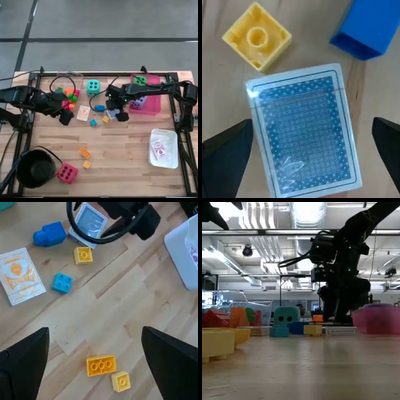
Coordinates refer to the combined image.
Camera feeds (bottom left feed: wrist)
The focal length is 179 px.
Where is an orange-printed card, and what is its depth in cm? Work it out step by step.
Position in the image: (17, 276)
Endpoints: (7, 252), (29, 299)
Apparent size = √((29 - 7)² + (299 - 252)²) = 52 px
Physical size ≈ 9.0 cm
Depth = focal length × physical size / apparent size = 179 × 9.0 / 52 = 31.0 cm
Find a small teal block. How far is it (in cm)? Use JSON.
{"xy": [63, 283], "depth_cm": 34.7}
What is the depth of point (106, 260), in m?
0.417
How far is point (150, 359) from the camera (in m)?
0.095
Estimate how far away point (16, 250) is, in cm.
32.0
